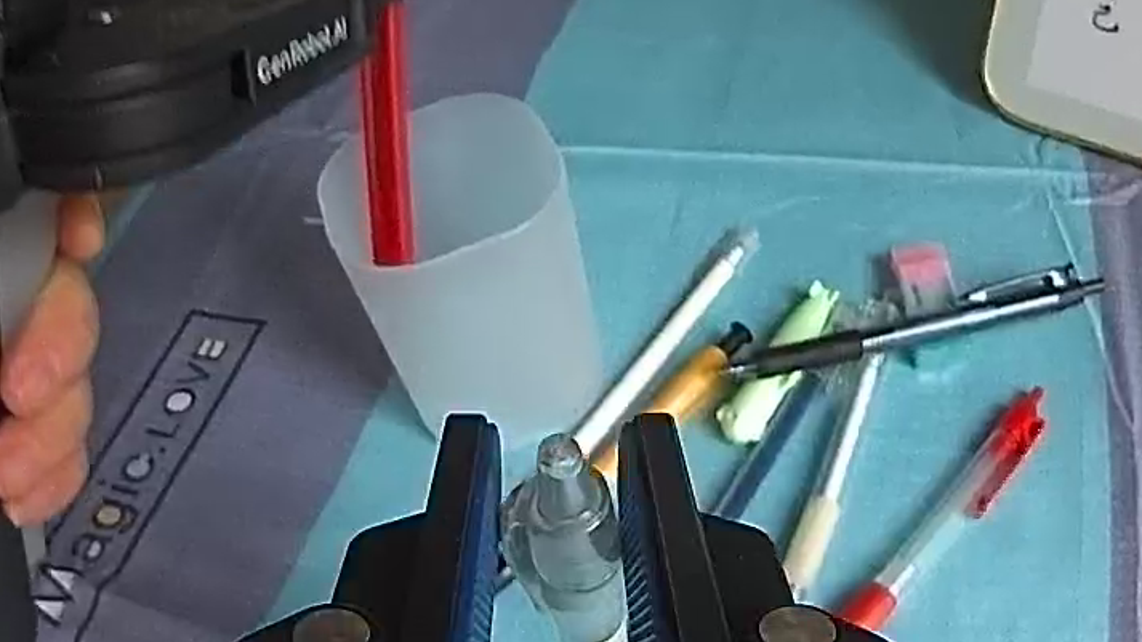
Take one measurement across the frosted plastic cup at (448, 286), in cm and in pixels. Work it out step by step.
Real size ≈ 6.4 cm
Edges: (369, 318), (577, 235)
Apparent size = √((577 − 369)² + (318 − 235)²) = 224 px
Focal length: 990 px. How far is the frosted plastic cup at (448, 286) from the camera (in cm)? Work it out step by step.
Depth = focal length × real size / apparent size = 990 × 6.4 / 224 = 28.3 cm
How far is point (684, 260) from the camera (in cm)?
36.9
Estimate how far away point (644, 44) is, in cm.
47.5
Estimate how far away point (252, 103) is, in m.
0.16
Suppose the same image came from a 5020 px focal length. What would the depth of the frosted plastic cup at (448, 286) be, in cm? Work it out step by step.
Depth = focal length × real size / apparent size = 5020 × 6.4 / 224 = 143.4 cm
